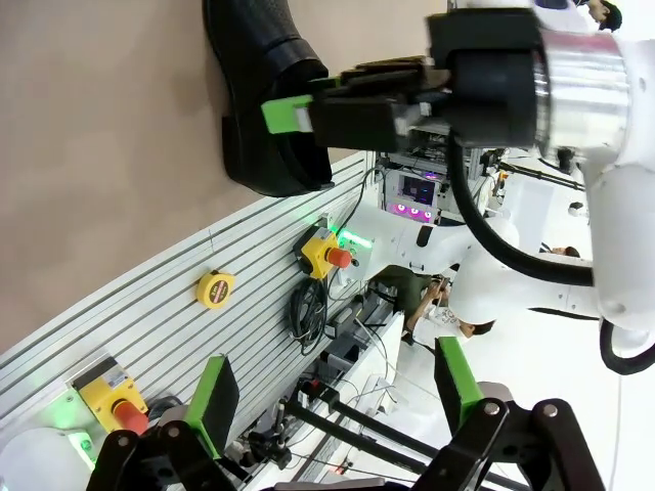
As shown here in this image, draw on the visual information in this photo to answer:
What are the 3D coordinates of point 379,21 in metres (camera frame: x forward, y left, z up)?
(0.496, -0.078, 0.353)

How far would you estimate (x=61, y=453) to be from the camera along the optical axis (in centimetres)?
32.9

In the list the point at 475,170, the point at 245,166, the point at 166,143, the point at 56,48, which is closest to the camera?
the point at 56,48

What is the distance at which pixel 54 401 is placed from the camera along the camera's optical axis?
0.365 m

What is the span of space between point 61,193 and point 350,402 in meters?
0.974

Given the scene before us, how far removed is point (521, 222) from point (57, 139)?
2.585m

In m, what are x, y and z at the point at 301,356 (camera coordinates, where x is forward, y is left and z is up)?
(0.923, 0.069, -0.268)

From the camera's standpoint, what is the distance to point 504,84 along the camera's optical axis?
17.7cm

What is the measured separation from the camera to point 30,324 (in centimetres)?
21.7

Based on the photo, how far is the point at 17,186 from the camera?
0.612ft

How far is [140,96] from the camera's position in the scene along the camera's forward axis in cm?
24.9

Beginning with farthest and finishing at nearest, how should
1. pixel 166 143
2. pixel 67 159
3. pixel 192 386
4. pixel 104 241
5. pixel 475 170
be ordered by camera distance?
pixel 475 170
pixel 192 386
pixel 166 143
pixel 104 241
pixel 67 159

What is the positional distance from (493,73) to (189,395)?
2.150 ft

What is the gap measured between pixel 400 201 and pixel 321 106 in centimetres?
273.2

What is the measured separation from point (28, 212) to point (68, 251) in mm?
47

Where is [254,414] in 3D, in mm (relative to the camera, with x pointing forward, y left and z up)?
(821, 177, -390)

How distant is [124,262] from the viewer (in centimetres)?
28.4

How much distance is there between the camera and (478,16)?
16.9 centimetres

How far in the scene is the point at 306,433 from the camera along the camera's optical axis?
849mm

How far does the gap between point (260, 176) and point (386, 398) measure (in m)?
1.180

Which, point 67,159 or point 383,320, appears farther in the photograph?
point 383,320

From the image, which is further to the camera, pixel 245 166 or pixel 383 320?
pixel 383 320

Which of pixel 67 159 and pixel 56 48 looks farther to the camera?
pixel 67 159
